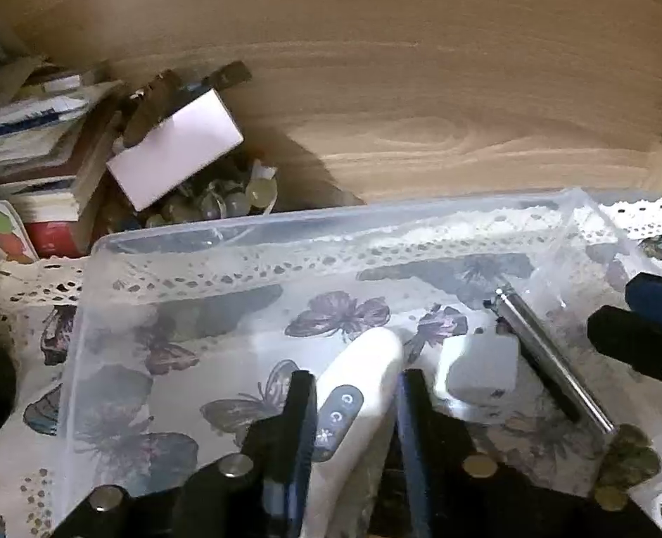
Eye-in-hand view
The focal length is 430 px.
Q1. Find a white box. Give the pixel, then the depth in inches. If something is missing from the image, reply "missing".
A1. (x=180, y=148), 8 in

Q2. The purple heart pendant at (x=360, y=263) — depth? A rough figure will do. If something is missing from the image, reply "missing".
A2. missing

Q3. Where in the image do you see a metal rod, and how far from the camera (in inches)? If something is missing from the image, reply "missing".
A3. (x=556, y=363), 8 in

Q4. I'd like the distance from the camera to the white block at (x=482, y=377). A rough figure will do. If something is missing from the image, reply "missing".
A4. 7 in, roughly.

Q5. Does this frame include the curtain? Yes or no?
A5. no

